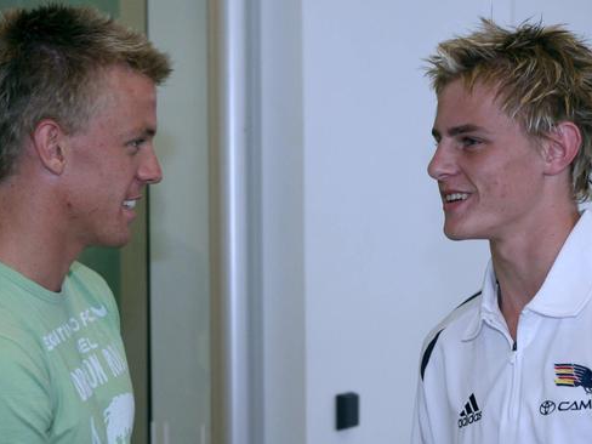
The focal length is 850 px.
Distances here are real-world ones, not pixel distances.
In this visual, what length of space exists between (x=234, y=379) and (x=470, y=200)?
95cm

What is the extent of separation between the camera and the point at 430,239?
241 centimetres

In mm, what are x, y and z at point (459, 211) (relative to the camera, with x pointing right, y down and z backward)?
(287, -18, -1497)

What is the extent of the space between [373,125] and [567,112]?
2.76 ft

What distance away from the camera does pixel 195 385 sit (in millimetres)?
2250

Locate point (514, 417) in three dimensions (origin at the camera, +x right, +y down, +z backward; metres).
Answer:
(0.34, 0.31, -1.33)

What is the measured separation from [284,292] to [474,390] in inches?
32.9

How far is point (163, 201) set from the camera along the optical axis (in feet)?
7.43

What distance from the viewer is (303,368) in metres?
2.13

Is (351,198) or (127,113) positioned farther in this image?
(351,198)

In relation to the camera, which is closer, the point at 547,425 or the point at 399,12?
the point at 547,425

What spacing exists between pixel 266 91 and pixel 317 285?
1.69 feet

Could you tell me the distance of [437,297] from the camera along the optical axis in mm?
2450

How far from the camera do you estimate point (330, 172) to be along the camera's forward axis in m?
2.17

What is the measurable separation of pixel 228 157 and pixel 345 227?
35 centimetres

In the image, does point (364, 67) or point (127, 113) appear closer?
point (127, 113)

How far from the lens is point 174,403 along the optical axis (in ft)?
7.46

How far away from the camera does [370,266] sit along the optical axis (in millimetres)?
2263

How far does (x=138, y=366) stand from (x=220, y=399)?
0.24 metres

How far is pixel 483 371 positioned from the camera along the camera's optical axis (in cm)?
143

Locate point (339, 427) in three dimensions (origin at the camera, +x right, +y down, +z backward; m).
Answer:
(0.11, 0.53, -2.20)
